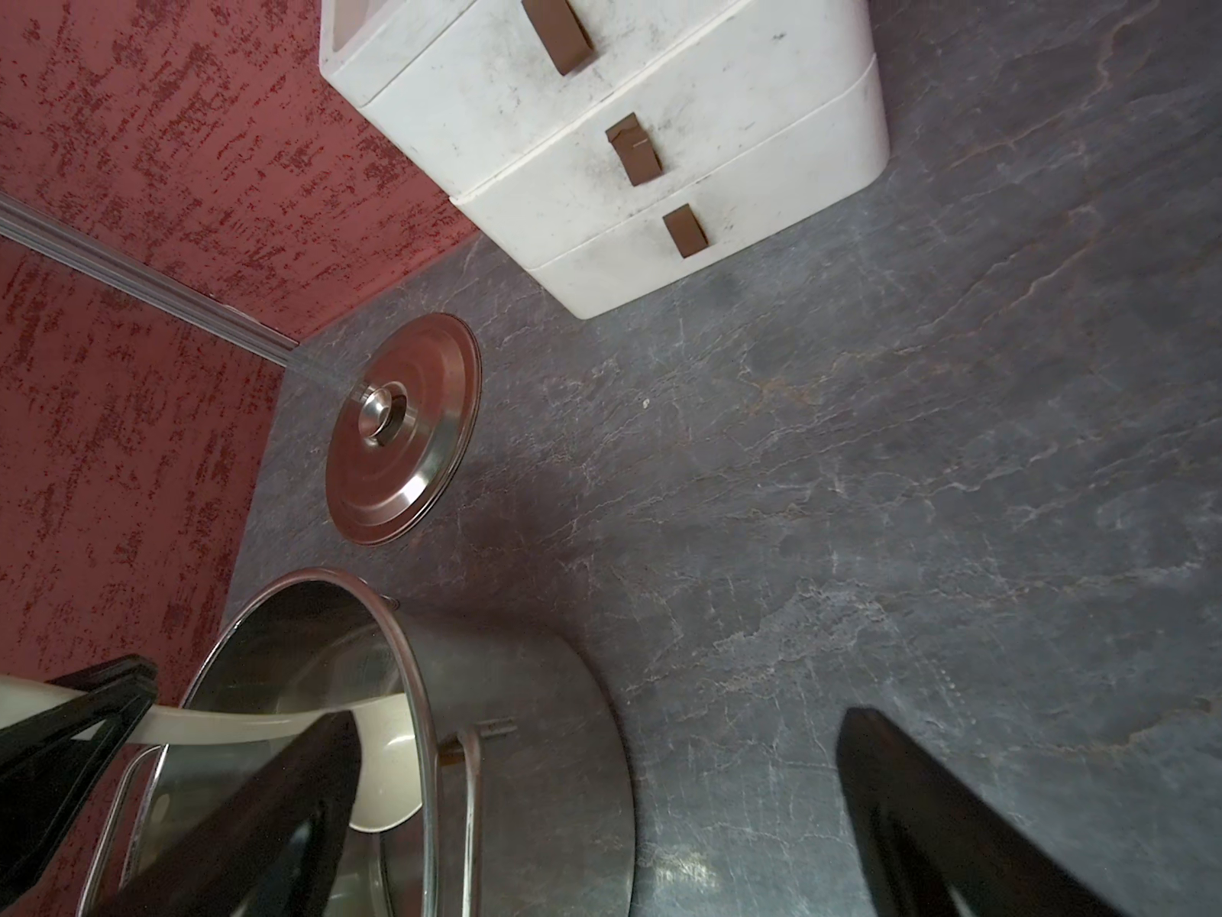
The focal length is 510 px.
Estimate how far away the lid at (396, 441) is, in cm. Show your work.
True size ≈ 26.1 cm
Opposite edges: (348, 538), (458, 318)
Apparent size = sqrt((458 - 348)^2 + (538 - 318)^2) = 246 px
Distance from the camera = focal length * true size / apparent size = 510 * 26.1 / 246 = 54.1 cm
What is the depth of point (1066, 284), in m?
0.274
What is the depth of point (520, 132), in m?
0.316
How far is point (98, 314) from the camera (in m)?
0.692
